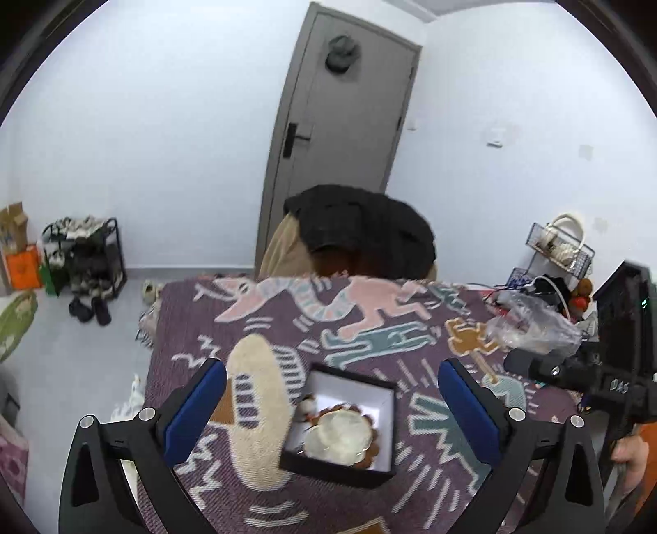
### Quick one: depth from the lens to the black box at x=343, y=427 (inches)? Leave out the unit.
9.2

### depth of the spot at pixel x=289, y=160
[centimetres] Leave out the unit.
145.6

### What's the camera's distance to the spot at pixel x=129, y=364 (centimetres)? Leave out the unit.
93.3

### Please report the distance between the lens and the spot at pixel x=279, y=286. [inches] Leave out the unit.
18.3

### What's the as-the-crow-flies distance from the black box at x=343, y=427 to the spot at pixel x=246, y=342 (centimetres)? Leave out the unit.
19.2

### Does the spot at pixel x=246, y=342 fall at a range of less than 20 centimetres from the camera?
no

